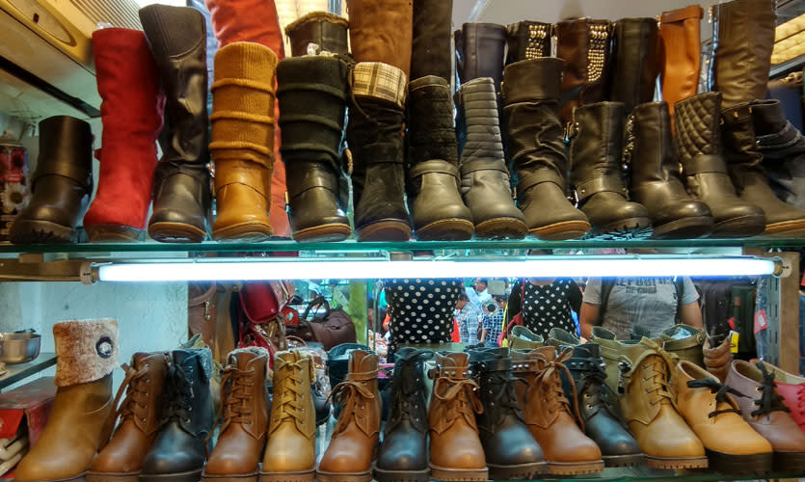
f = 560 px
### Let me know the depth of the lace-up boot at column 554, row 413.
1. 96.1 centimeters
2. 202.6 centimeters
1

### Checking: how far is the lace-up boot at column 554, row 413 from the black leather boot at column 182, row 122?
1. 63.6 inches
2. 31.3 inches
2

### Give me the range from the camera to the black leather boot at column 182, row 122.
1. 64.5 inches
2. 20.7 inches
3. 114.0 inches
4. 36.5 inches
4

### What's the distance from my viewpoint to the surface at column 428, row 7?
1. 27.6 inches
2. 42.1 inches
2

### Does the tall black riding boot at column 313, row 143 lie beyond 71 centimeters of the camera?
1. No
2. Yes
2

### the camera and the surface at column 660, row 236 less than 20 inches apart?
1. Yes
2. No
2

